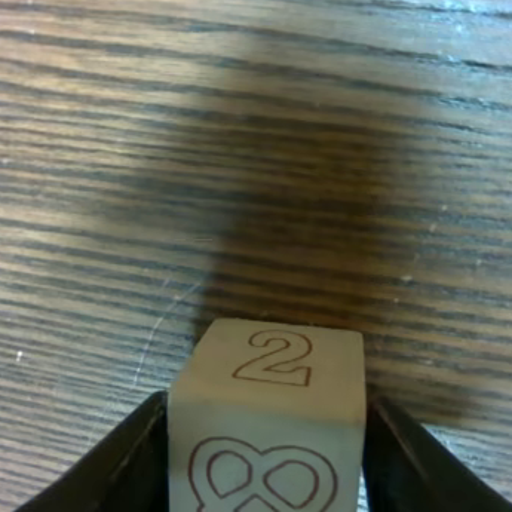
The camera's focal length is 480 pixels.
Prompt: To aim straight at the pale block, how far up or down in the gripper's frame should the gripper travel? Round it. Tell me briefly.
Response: It's 2 cm up.

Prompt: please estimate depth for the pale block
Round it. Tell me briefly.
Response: Roughly 7 cm.

